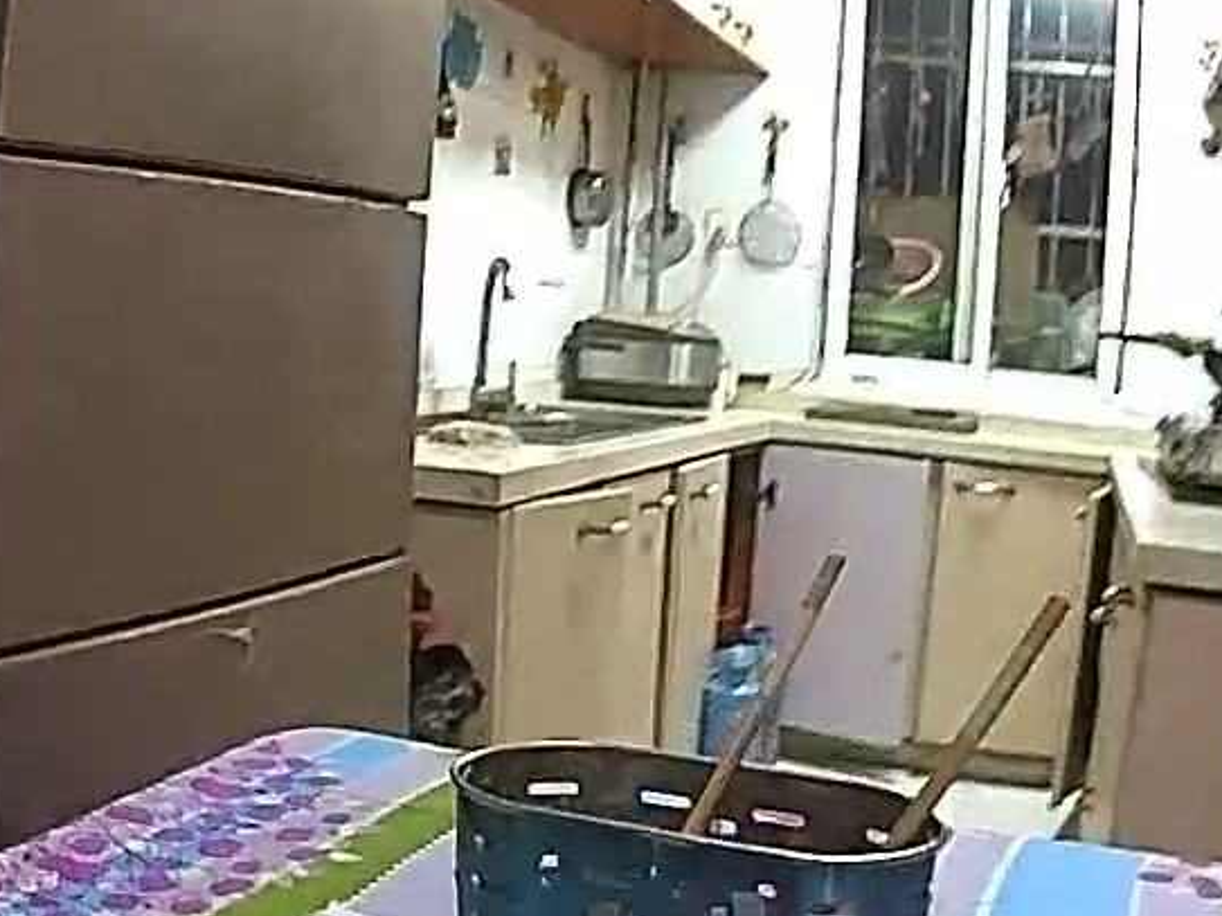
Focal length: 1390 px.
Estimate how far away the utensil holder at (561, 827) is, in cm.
42.8
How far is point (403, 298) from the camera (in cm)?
131.0
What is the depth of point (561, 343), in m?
3.277
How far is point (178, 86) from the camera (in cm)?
96.1
